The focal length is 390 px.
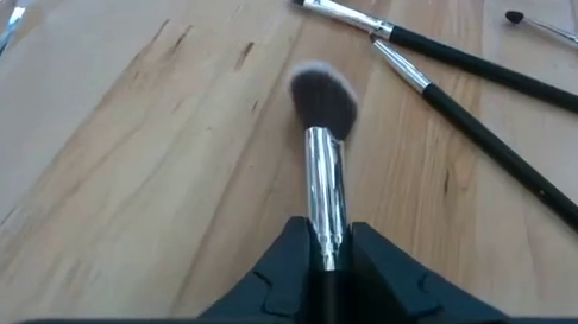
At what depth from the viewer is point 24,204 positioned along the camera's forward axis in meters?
0.09

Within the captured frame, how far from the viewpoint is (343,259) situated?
0.09m

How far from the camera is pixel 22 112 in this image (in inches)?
4.19

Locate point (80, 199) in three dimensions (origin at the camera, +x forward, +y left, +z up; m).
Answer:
(0.096, 0.052, -0.009)

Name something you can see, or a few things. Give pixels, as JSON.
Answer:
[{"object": "fluffy brush", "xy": [324, 137]}]

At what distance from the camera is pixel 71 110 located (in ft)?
0.35

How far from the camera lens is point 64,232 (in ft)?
0.30

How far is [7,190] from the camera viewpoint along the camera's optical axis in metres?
0.10

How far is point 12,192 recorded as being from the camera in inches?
3.71

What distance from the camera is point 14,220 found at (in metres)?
0.09

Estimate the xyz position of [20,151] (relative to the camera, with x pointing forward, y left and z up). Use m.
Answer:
(0.100, 0.070, 0.003)
